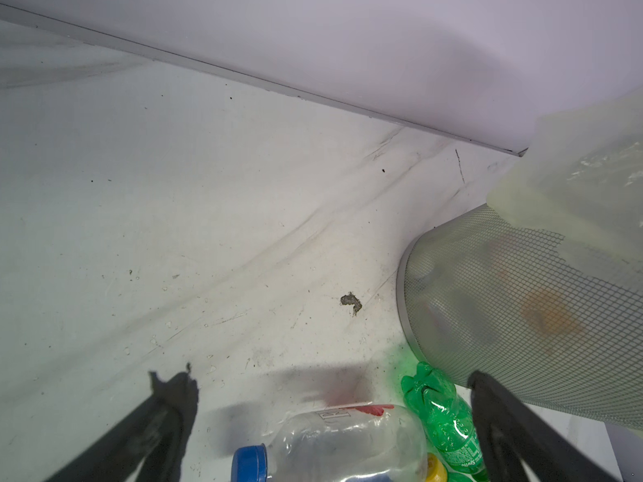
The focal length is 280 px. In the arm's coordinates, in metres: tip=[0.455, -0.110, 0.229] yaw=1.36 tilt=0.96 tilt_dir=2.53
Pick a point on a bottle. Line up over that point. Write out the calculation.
Bottle: at (362, 443)
Going straight down, the gripper lands at: (230, 366)
Offset right in the picture ≈ 0.114 m
Offset up in the picture ≈ -0.061 m
Picture right, in the arm's axes = (cos(yaw), sin(yaw)) = (cos(1.36), sin(1.36)) = (0.209, 0.978)
Picture up, in the arm's axes = (-sin(yaw), cos(yaw)) = (-0.978, 0.209)
Move = offset right × picture right + offset up × picture up = 0.114 × (0.209, 0.978) + (-0.061) × (-0.978, 0.209) = (0.083, 0.099) m
Target = tip + move = (0.455, -0.110) + (0.083, 0.099) = (0.538, -0.011) m
Length of the move = √(0.083² + 0.099²) = 0.129 m
Lined up to begin with (within 0.02 m)? 0.129 ≥ 0.02, so no
